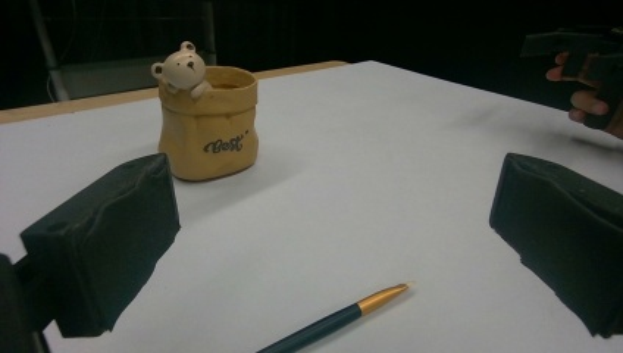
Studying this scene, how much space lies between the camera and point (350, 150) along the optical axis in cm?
34.3

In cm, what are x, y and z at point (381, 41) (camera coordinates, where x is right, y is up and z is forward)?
(25.3, 48.9, 115.4)

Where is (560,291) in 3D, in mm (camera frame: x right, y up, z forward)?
(49, -23, 63)

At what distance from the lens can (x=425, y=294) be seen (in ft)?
0.615

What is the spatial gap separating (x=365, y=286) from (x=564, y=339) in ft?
0.357

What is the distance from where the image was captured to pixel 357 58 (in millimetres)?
1264

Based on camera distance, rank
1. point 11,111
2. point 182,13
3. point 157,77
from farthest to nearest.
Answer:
point 182,13, point 11,111, point 157,77

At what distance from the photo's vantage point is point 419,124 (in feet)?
1.411

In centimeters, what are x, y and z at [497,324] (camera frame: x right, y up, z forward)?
(10.3, -8.1, 17.5)

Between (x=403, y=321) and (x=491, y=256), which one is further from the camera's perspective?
(x=491, y=256)

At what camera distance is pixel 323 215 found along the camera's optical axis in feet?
0.796

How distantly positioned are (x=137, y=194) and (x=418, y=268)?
0.185m

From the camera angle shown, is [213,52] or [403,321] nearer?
[403,321]

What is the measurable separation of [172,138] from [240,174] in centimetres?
6.3

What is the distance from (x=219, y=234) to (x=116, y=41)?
1835 millimetres

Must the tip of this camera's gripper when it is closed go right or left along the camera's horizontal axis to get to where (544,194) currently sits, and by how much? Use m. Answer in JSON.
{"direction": "right", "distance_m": 0.037}

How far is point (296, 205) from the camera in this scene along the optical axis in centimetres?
25.0

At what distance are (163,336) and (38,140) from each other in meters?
0.258

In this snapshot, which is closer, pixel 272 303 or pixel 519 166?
pixel 519 166

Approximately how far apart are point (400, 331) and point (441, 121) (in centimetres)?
35.3

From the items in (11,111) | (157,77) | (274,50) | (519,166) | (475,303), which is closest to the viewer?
(519,166)

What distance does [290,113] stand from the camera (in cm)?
41.7

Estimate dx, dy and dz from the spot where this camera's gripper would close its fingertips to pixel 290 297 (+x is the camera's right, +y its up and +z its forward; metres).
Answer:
(-0.022, -0.065, 0.065)

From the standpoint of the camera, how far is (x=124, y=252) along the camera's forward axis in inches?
2.39

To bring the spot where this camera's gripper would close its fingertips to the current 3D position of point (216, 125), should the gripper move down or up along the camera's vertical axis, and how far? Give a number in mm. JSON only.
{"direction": "up", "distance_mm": 41}

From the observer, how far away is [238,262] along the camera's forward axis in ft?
0.638

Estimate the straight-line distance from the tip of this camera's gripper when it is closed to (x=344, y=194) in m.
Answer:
0.159
